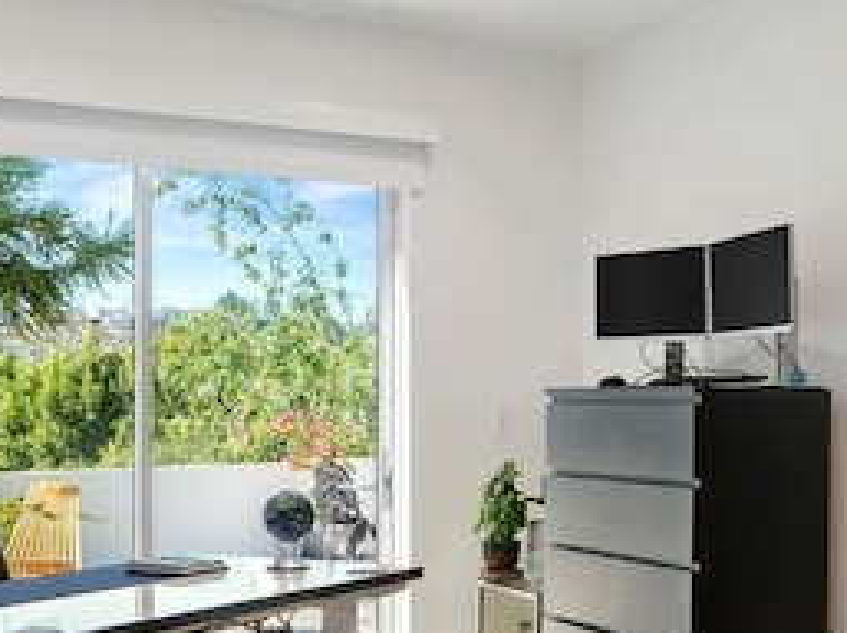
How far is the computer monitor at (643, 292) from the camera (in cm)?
425.4
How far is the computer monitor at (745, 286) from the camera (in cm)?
392.4
